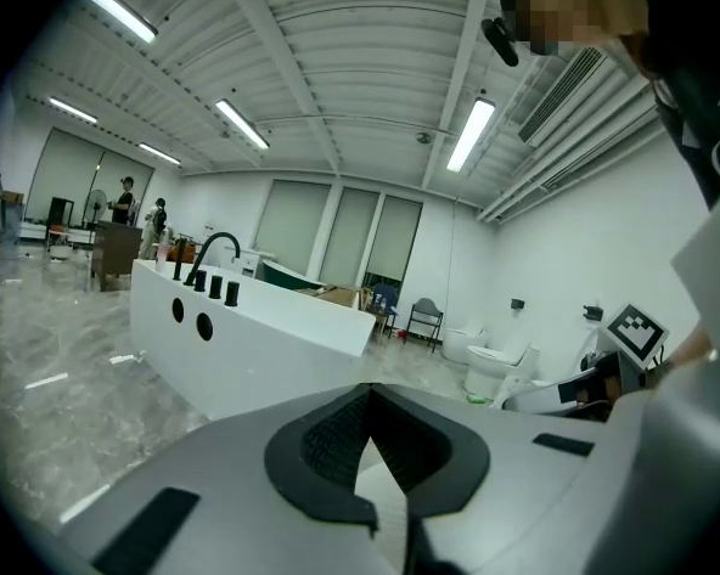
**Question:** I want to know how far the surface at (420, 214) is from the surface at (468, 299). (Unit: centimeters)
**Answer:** 193.5cm

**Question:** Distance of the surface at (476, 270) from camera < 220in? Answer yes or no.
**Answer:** Yes

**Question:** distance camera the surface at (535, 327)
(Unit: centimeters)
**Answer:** 166.2cm

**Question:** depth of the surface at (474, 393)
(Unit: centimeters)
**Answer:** 153.4cm

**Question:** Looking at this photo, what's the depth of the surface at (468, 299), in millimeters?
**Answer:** 3231mm

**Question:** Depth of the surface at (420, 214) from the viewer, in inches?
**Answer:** 135.1in

